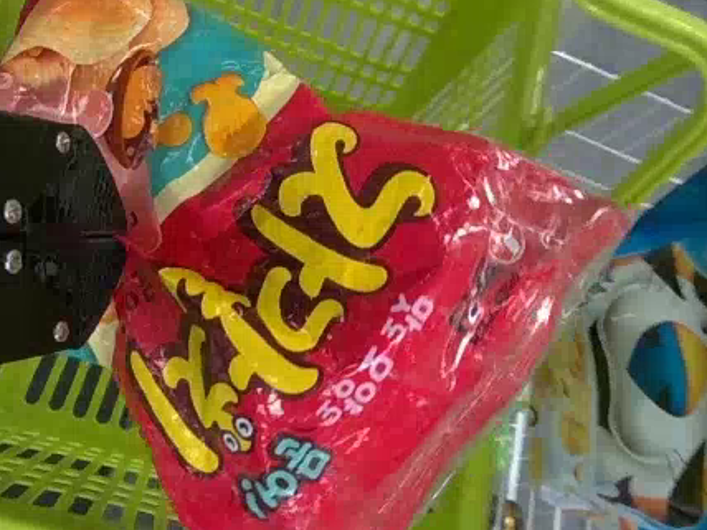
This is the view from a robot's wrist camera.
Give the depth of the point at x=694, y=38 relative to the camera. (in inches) 6.4 in
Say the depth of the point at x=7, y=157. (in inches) 5.3 in
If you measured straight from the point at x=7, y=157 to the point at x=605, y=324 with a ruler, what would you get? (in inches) 14.8 in
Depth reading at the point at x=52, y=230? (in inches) 5.9 in
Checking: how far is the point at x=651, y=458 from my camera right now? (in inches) 15.1 in
